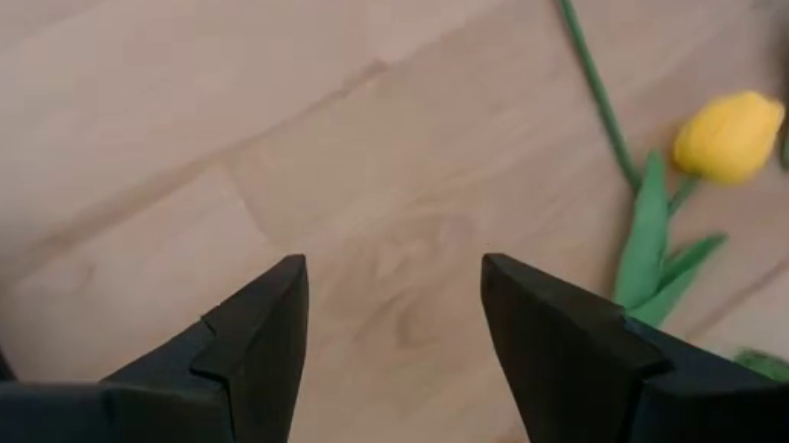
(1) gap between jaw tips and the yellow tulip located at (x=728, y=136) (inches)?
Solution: approx 8.1 inches
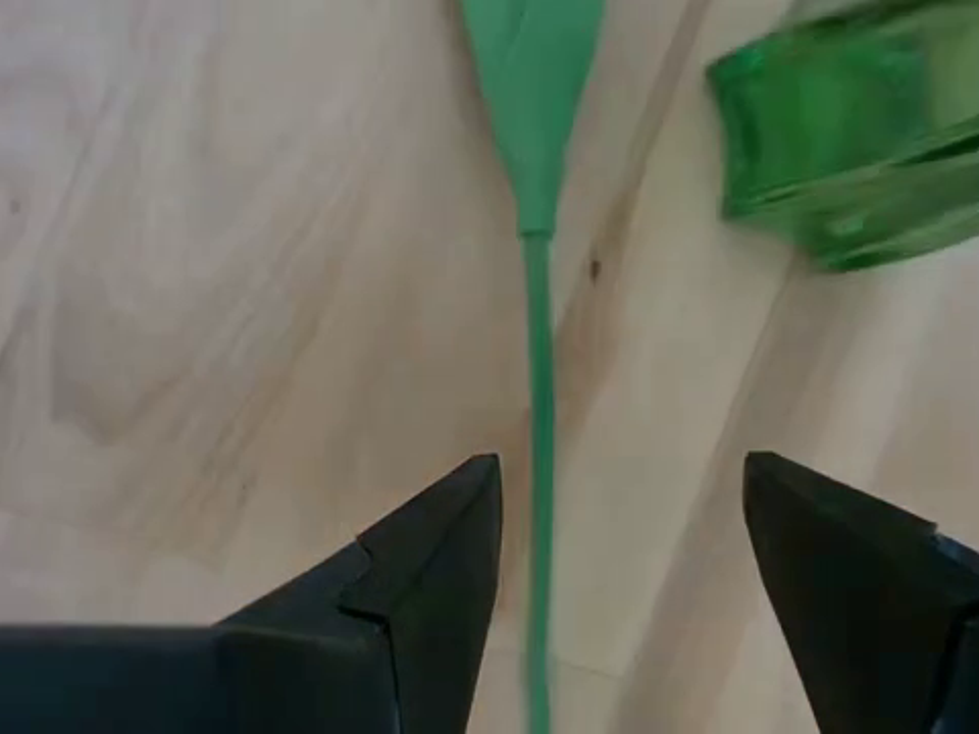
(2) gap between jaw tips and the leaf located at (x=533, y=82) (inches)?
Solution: approx 3.0 inches
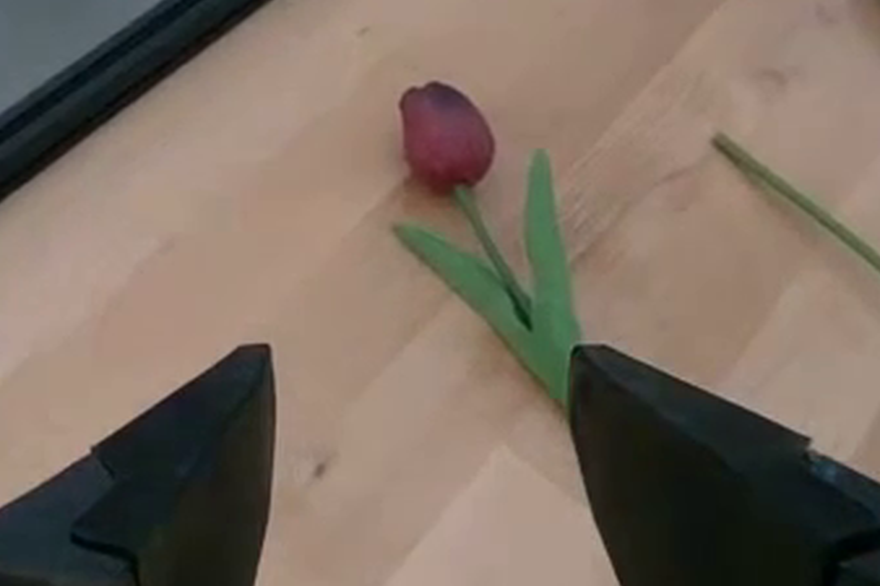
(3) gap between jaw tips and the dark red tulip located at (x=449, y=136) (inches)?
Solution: approx 8.7 inches
